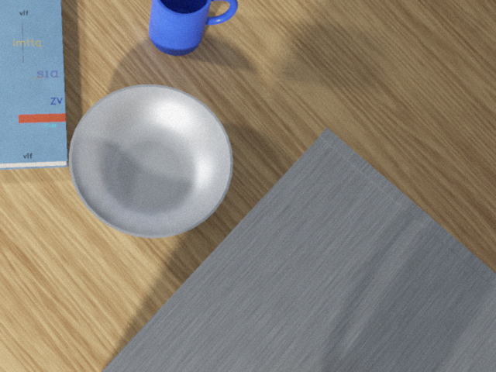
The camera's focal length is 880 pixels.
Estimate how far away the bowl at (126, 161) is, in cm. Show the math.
Physical size ~ 18.4 cm
Endpoints: (69, 161), (232, 161)
Size in pixels = 232 - 69 = 163 px
Depth = focal length * physical size / size in pixels = 880 * 18.4 / 163 = 99.3 cm
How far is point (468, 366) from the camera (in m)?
0.744
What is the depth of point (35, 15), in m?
1.058
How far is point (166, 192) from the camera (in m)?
1.033
